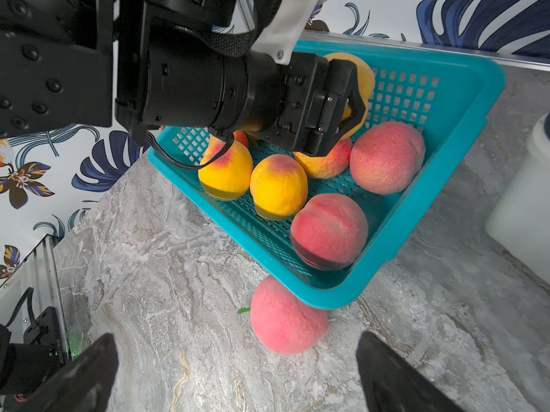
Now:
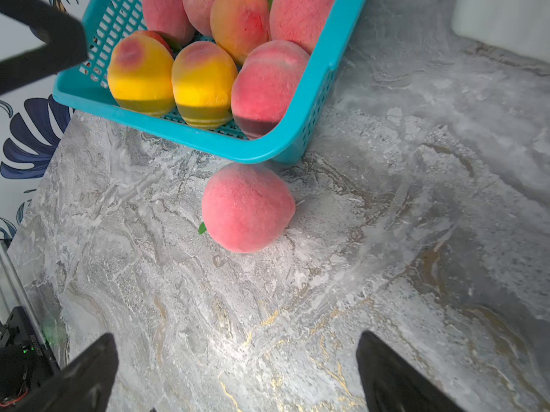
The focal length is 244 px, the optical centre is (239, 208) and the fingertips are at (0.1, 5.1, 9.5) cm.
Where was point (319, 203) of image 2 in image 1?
[347, 328]
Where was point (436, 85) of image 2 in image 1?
[465, 267]
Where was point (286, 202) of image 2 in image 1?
[322, 326]
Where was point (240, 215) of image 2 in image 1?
[285, 329]
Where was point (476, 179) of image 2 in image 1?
[486, 365]
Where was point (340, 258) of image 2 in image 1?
[357, 387]
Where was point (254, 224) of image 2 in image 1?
[294, 339]
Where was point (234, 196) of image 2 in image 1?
[284, 311]
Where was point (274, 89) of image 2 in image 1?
[322, 245]
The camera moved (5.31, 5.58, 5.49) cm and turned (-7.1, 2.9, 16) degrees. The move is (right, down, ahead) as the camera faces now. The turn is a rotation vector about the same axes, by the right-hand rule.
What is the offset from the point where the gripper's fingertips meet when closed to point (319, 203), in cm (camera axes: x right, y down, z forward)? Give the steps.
Match in image 1: (347, 328)
Lens distortion: small, but non-square pixels can throw off triangulation
Depth: about 22.3 cm
Right of the camera = (x - centre x) * depth / focal length = (319 - 239) * 22.3 / 244 = 7.3 cm
Down from the camera = (y - centre y) * depth / focal length = (203 - 208) * 22.3 / 244 = -0.5 cm
Offset = (right, down, depth) - fingertips = (7.3, -0.5, 22.3) - (0.1, 5.1, 9.5) = (7.2, -5.6, 12.8) cm
Between the fingers? no
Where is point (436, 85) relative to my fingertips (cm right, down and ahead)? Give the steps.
Match in image 1: (465, 267)
Lens distortion: small, but non-square pixels can throw off triangulation
Depth: about 19.8 cm
Right of the camera: about 16.1 cm
Down from the camera: about -9.3 cm
Offset = (right, down, depth) - fingertips = (16.1, -9.3, 19.8) - (0.1, 5.1, 9.5) = (16.0, -14.4, 10.3) cm
Between the fingers? no
